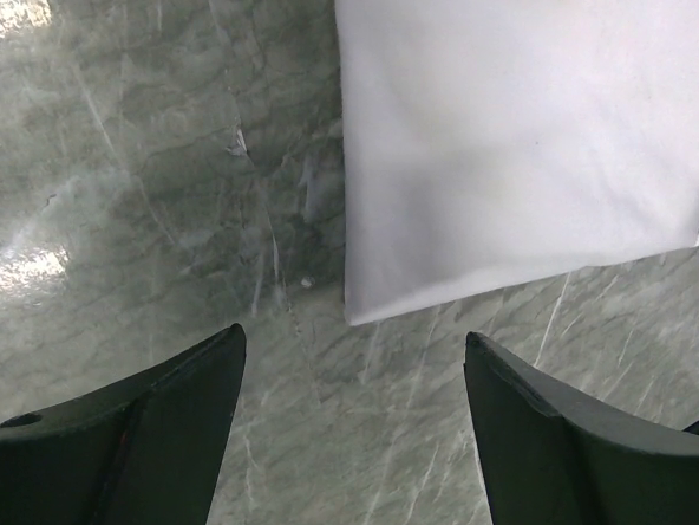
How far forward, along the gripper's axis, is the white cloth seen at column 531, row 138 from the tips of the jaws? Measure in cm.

Around 7.5 cm

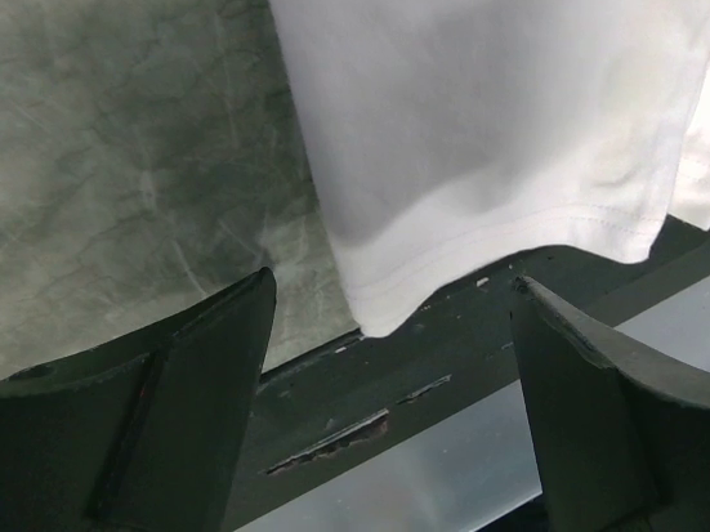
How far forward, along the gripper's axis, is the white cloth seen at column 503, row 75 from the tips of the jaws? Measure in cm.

Around 3.8 cm

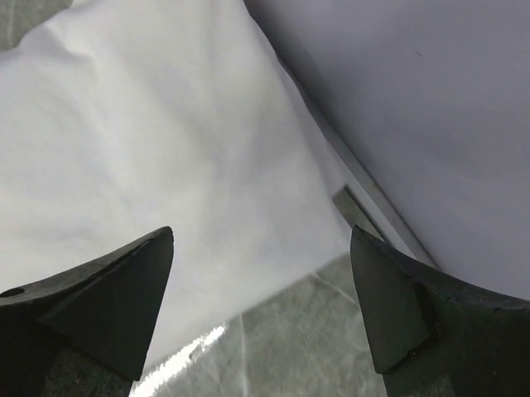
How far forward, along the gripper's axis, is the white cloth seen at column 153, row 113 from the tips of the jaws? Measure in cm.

Around 8.4 cm

